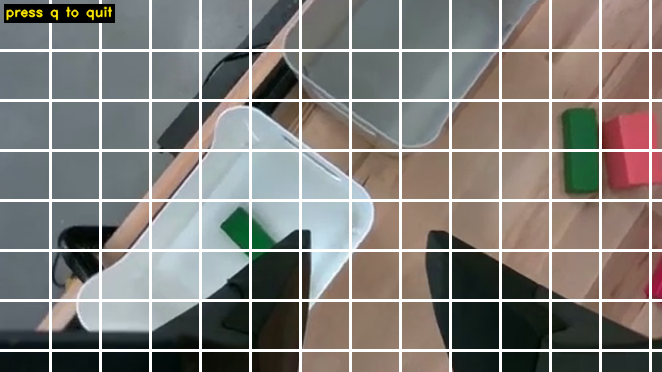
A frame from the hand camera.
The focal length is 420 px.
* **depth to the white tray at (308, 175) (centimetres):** 37.2
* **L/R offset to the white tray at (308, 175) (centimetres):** 3.7 to the left
